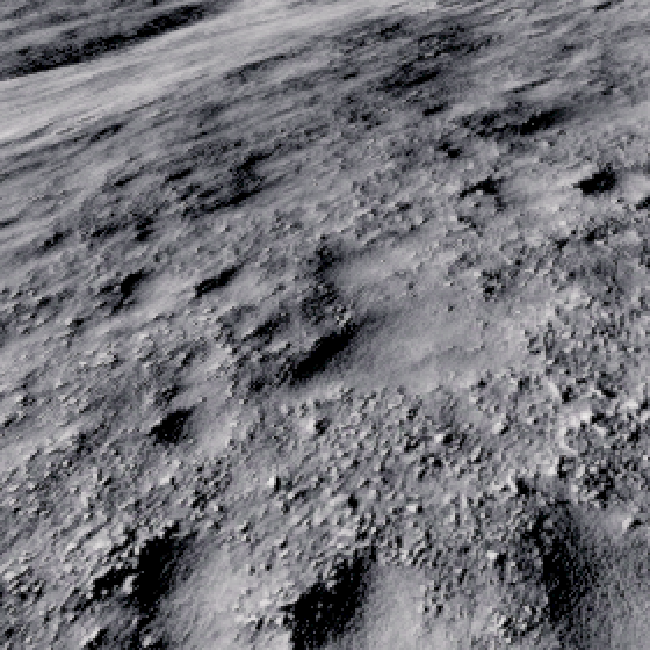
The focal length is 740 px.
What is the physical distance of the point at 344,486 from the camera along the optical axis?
15.6 feet

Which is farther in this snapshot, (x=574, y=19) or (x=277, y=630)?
(x=574, y=19)

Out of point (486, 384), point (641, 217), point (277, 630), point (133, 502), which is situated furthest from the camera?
point (641, 217)

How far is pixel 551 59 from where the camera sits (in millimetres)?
13380

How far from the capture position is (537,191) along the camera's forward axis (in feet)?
26.9

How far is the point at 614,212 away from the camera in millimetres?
7476

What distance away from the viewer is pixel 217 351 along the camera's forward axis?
6.34 metres

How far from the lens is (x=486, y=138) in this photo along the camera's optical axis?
1006cm

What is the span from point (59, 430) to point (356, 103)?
361 inches

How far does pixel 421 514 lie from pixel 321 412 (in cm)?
117

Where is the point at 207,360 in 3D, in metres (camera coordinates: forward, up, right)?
(6.23, -0.28, -1.01)

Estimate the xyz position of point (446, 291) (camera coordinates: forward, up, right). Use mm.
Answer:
(6642, 328, 1001)

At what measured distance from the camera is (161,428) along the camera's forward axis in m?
5.51

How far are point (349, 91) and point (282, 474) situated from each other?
1059 cm

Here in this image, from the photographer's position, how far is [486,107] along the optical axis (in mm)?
11328

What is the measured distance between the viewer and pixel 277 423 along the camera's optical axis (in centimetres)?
537

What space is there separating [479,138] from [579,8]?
9.64m

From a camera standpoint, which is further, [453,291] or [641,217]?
[641,217]

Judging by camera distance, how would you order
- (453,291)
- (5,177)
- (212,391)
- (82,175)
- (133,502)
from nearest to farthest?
1. (133,502)
2. (212,391)
3. (453,291)
4. (82,175)
5. (5,177)

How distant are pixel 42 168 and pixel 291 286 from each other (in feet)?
26.2

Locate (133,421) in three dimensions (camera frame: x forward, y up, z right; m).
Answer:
(5.64, -0.71, -1.48)

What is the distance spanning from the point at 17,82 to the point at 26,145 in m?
16.3

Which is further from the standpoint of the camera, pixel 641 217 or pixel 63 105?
pixel 63 105
